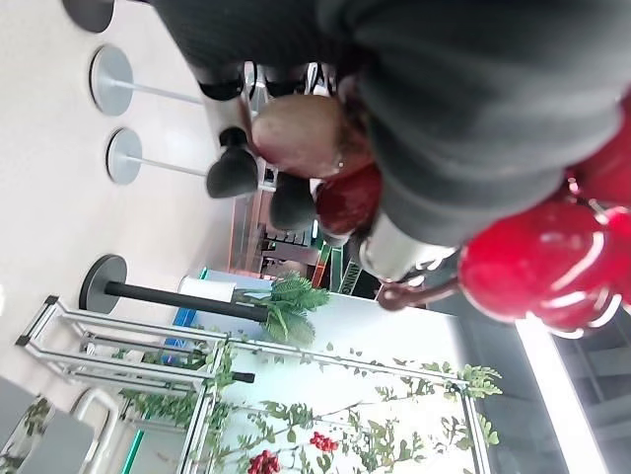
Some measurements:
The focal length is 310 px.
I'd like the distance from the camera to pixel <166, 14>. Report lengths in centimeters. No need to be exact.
approximately 8 cm
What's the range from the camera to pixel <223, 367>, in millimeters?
approximately 1094 mm
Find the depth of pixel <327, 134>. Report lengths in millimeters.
approximately 103 mm
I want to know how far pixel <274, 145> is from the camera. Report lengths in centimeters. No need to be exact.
approximately 11 cm
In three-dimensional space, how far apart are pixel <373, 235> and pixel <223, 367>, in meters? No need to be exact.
approximately 1.13 m
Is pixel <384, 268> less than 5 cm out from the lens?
no
